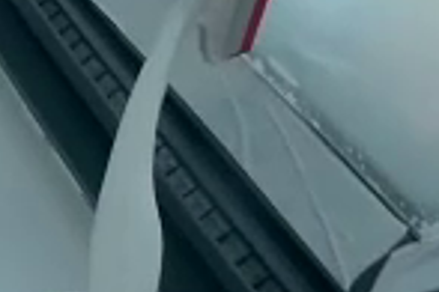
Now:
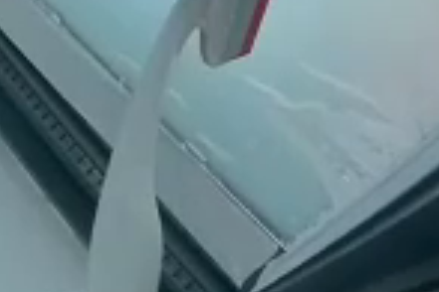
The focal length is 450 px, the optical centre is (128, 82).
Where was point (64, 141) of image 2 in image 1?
[84, 59]
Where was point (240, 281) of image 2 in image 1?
[347, 282]
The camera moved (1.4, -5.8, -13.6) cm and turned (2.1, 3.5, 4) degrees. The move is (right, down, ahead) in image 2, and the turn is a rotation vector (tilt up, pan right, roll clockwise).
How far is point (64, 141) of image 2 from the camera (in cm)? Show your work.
Same point in image 1: (84, 59)
Lens distortion: small
Without the rotation = (84, 59) rotated by (-2.1, -3.5, -4) degrees = (55, 79)
Parallax in y = 79 − 141 = -62 px
Pixels from centre = 79 − 82 = -3 px
Depth = (focal length × move down − pixels from centre × move ahead) / parallax = (450 × (-5.8) − (-3) × (-13.6)) / (-62) = (-2610 − 40.8) / (-62) = -2650.8 / (-62) = 42.8 cm
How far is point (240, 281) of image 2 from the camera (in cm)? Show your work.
Same point in image 1: (347, 282)
Lens distortion: too large to triangulate
Estimated depth ≈ 33.2 cm
